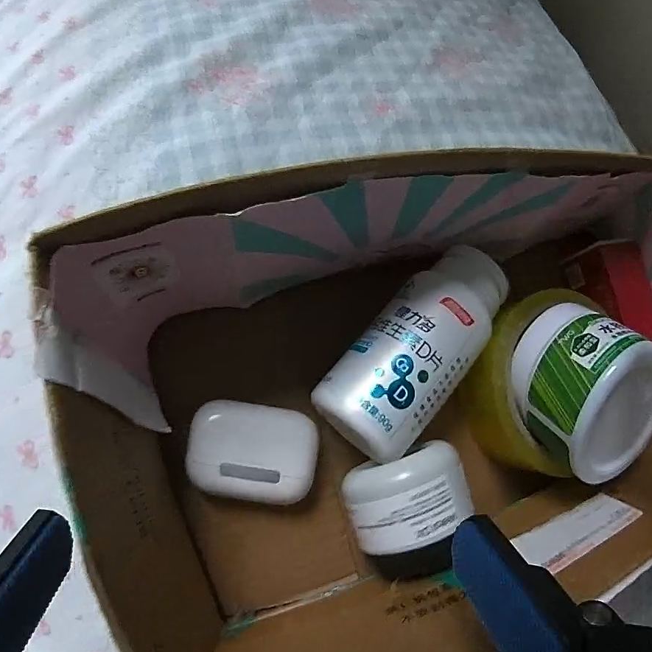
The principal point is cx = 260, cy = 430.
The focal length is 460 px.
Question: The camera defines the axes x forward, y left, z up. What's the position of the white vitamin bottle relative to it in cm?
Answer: 17.8, -5.8, 1.4

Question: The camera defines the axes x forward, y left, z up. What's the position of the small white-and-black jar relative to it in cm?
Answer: 16.9, -5.6, -4.7

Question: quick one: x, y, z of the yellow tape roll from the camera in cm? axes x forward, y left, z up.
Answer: 18.9, -11.0, -1.0

